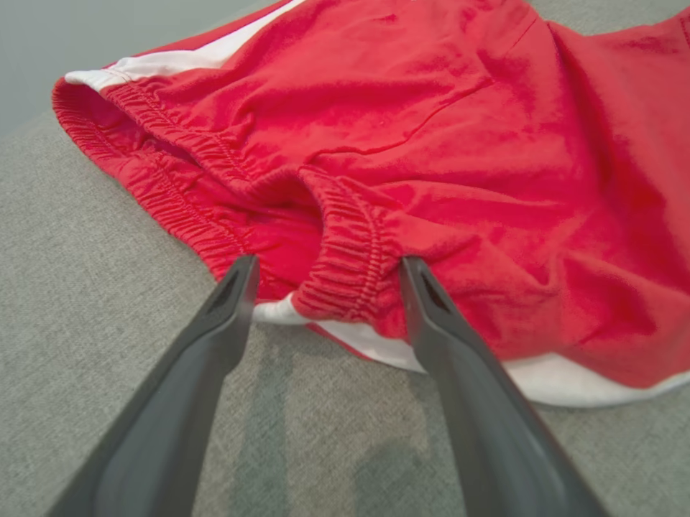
How far is the surface at column 576, row 402 from where the picture was taken? Tell me briefly.
Approximately 112 mm.
Please tell me the depth of the surface at column 597, row 100 as seen from the camera. Tell me briefly.
The surface at column 597, row 100 sits about 148 mm away.
What distance is the surface at column 356, row 133 from the camera at? Tell me briefly.
160 mm, roughly.
I'd like the distance from the camera to the surface at column 530, row 486. Tell me briefly.
Roughly 55 mm.
the depth at the surface at column 451, row 115? Tell me briefly.
It's about 160 mm away.
Next, the distance between the surface at column 451, row 115 and the surface at column 597, row 100. Tell me briefly.
They're about 58 mm apart.
what's the real distance the surface at column 576, row 402 to the surface at column 558, row 396
Tell me briefly.
Around 6 mm.
I'd like the distance from the camera to the surface at column 33, row 434. Tell me briefly.
Close to 104 mm.
